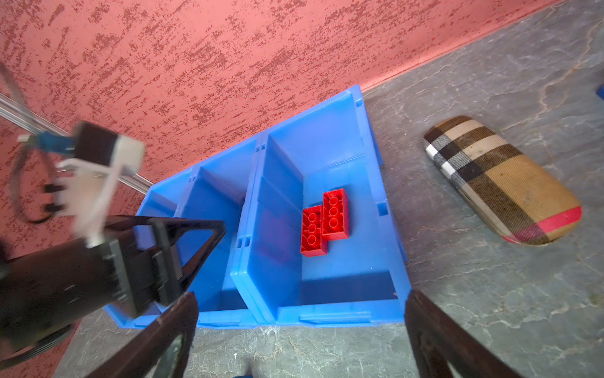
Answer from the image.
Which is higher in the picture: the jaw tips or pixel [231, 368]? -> The jaw tips
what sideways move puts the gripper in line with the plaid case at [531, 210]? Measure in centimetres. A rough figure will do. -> Right 21 centimetres
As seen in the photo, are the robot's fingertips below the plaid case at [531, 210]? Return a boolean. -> True
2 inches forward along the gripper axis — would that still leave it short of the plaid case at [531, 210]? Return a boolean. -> True
